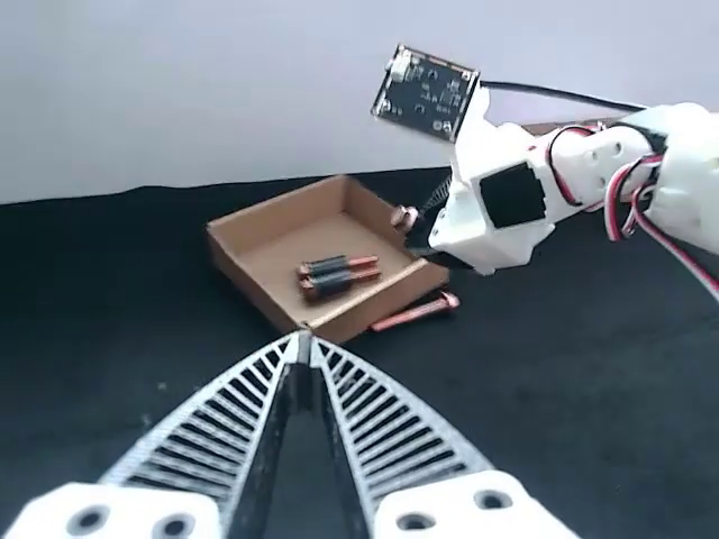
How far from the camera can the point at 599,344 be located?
424mm

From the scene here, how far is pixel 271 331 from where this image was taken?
0.382m

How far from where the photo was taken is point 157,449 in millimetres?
91

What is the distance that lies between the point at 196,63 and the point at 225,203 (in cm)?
13.0

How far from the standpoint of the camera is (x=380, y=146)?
1.866 feet

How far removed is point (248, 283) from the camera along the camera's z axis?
392 mm

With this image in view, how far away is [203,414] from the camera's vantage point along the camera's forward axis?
0.101m

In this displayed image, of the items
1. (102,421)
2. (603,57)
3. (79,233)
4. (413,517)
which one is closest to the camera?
(413,517)

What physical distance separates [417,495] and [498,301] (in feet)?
1.274

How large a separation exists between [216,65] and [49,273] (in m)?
0.225

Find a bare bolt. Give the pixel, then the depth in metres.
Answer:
(416, 311), 0.408 metres

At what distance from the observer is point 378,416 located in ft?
0.323

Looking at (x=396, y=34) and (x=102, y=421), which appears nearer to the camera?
(x=102, y=421)

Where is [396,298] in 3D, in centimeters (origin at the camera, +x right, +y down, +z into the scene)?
(3.8, 2.9, 40.1)

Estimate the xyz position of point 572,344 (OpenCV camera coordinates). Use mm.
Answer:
(183, 68, 420)

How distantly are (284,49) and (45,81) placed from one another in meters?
0.203

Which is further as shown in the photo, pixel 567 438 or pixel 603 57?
pixel 603 57

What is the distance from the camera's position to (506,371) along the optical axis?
38.7cm
